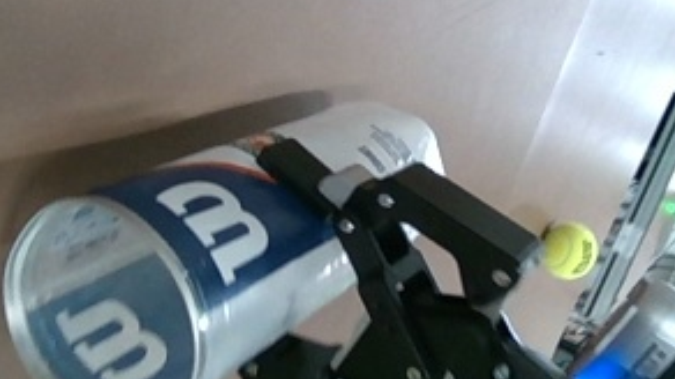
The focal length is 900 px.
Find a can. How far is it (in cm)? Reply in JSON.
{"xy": [153, 283], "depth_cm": 26.0}
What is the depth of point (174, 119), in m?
0.348
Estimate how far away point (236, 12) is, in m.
0.353
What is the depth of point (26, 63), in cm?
27.1
